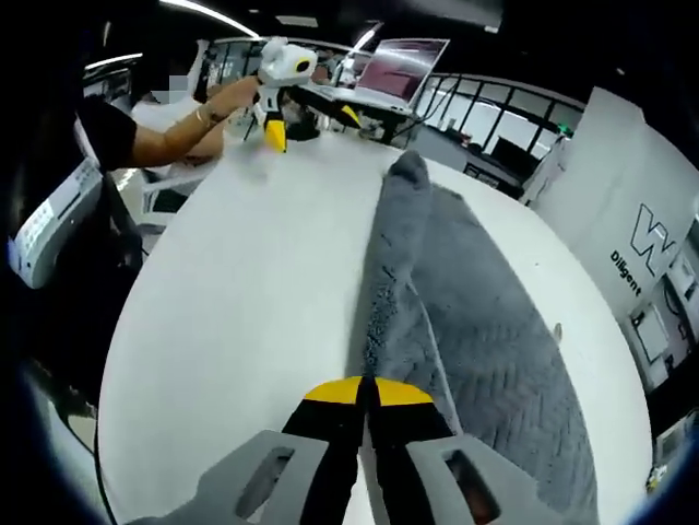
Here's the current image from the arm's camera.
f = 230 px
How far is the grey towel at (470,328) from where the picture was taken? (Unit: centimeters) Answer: Approximately 18.6 centimeters
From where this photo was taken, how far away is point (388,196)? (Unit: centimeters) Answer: Approximately 31.9 centimeters
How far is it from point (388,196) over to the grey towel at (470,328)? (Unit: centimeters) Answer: Approximately 21.6 centimeters
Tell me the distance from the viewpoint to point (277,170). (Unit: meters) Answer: Approximately 0.299 meters
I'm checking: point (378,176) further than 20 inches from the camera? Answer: No
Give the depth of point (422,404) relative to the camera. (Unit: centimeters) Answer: Approximately 7.9 centimeters
